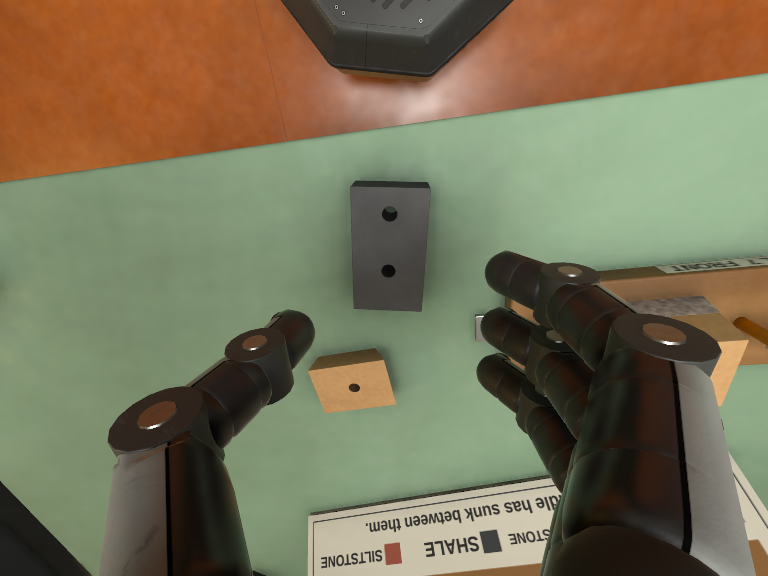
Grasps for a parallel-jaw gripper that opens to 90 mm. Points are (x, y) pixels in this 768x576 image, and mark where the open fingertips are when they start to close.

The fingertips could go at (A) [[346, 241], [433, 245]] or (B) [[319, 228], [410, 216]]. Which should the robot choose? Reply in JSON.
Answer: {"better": "A", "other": "finger_hits_object"}

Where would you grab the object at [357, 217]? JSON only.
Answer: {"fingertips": [[340, 242], [439, 245]]}

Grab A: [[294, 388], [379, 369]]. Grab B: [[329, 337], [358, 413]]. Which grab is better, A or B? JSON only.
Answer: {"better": "B", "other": "finger_hits_object"}

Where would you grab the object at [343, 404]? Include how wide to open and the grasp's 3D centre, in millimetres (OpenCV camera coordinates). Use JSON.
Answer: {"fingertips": [[310, 388], [402, 363]], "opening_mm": 87, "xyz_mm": [-25, 76, 286]}

